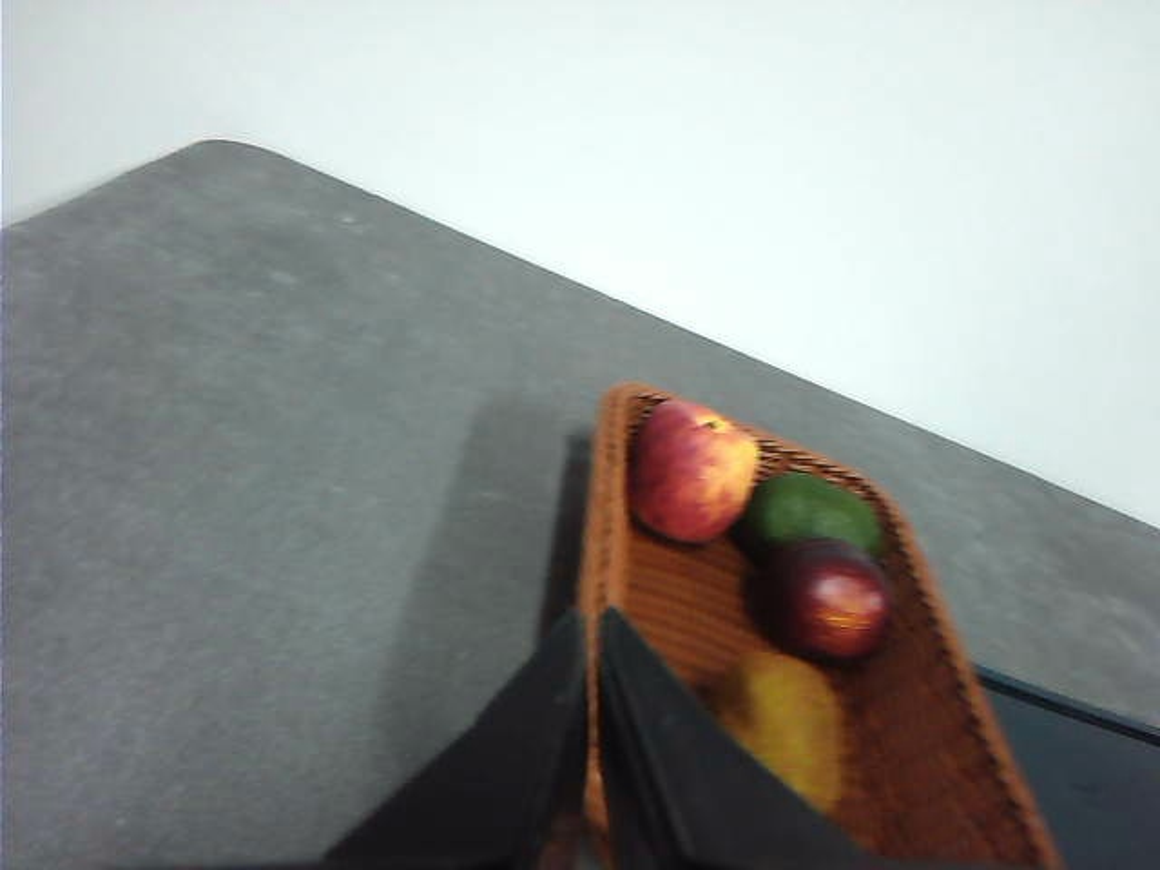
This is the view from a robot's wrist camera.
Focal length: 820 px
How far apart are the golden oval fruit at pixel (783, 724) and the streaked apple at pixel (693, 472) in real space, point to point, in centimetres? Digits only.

14.7

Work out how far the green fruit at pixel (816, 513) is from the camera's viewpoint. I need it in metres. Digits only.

0.453

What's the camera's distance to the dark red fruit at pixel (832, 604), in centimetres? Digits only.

39.4

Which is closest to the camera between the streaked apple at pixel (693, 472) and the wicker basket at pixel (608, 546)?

wicker basket

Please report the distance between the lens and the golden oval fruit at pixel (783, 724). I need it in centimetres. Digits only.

30.9

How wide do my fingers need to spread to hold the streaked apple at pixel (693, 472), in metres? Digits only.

0.068

